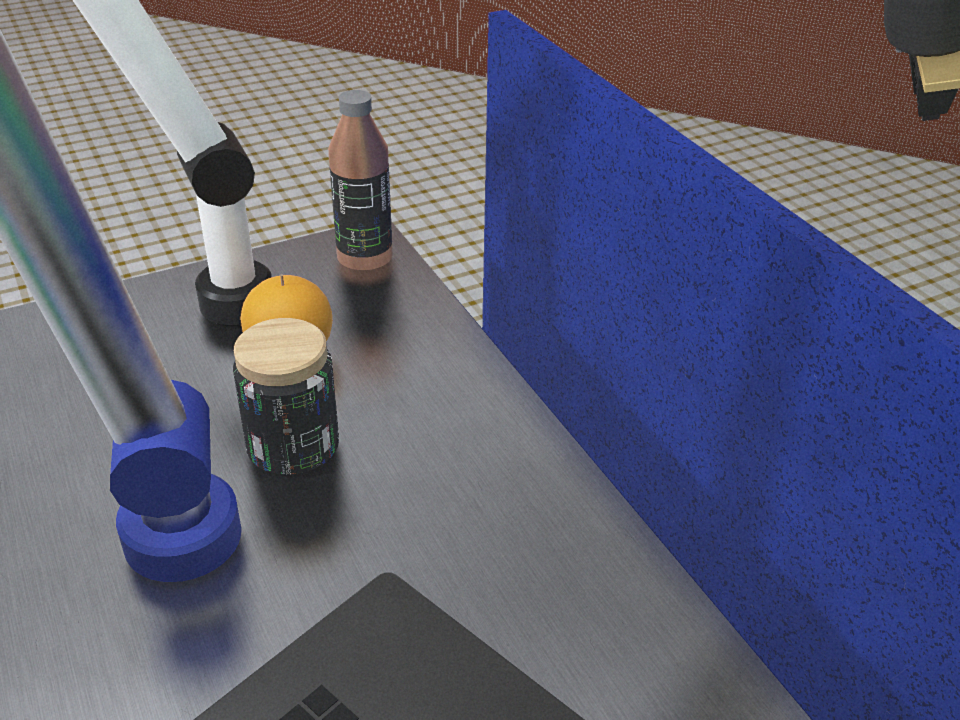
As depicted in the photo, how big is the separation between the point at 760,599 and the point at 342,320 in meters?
0.45

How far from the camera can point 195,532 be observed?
74.5 centimetres

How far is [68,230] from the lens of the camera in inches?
23.33

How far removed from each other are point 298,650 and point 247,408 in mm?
194

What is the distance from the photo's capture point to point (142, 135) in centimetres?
301.4

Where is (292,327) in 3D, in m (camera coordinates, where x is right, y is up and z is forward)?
(-0.144, 0.025, 0.814)

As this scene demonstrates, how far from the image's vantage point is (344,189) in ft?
3.32

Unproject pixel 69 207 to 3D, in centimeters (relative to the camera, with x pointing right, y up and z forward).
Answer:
(-22.8, 8.5, 59.0)

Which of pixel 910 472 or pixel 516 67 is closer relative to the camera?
pixel 910 472

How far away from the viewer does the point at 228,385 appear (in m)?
0.92

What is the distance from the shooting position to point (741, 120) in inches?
122.64

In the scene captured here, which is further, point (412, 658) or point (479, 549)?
point (479, 549)

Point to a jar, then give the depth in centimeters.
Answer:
(286, 395), 78.2 centimeters

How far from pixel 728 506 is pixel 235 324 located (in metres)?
0.48

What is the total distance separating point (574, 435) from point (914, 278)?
164.2 cm

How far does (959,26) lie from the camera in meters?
0.61

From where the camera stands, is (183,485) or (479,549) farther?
(479,549)

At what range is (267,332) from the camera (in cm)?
80.8
